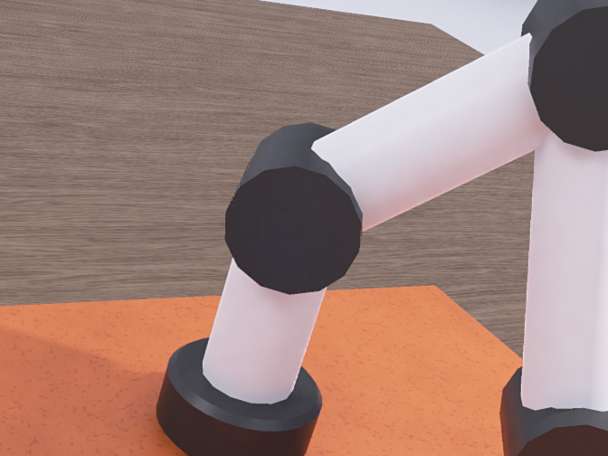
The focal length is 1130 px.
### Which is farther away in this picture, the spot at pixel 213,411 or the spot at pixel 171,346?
the spot at pixel 171,346

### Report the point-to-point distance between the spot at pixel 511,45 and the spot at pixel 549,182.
6.6 cm

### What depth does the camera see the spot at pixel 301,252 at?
54.1 cm

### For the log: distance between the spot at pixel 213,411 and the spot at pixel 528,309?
16.6 cm

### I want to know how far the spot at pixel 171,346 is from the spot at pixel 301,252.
17.4 cm

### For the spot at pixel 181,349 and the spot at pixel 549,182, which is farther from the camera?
the spot at pixel 181,349

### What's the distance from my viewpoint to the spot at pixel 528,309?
55.2 cm

